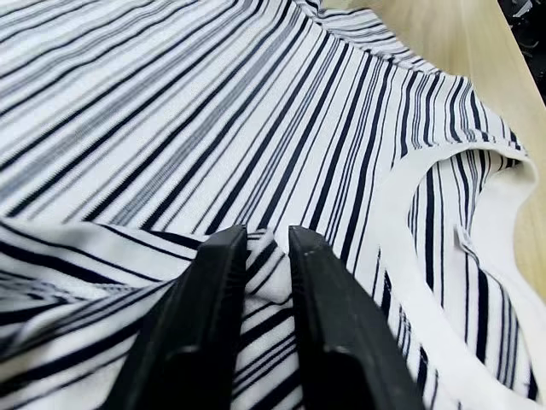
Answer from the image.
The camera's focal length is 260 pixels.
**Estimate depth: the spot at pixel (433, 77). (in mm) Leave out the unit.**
223

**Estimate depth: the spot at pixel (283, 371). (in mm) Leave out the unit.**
73

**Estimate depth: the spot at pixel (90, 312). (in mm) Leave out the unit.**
71

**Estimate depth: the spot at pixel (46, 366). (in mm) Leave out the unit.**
63

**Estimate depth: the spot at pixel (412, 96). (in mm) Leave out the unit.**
197

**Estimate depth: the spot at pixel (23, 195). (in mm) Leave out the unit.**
84

